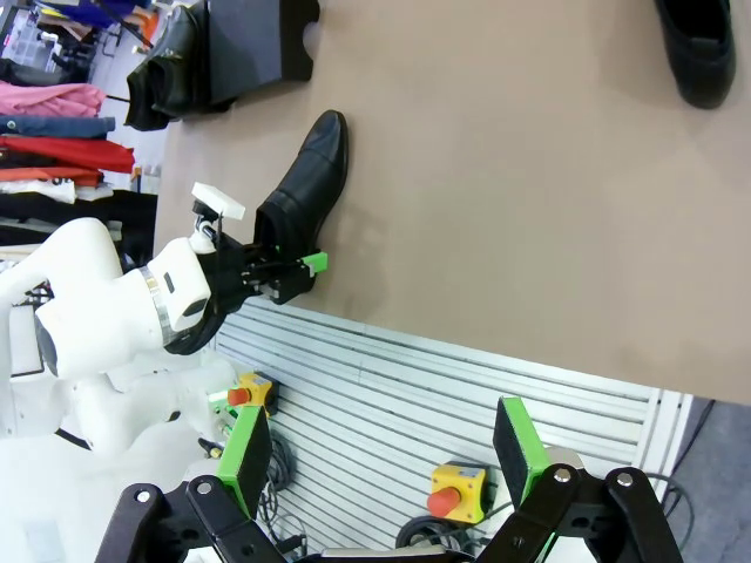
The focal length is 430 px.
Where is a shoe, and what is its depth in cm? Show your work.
Location: (290, 217)
Endpoints: (285, 176), (337, 197)
Apparent size = sqrt((337 - 285)^2 + (197 - 176)^2) = 56 px
Physical size: about 7.8 cm
Depth = focal length * physical size / apparent size = 430 * 7.8 / 56 = 59.9 cm
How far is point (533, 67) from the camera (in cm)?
41.5
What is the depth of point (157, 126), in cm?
79.6
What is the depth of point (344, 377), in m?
0.774
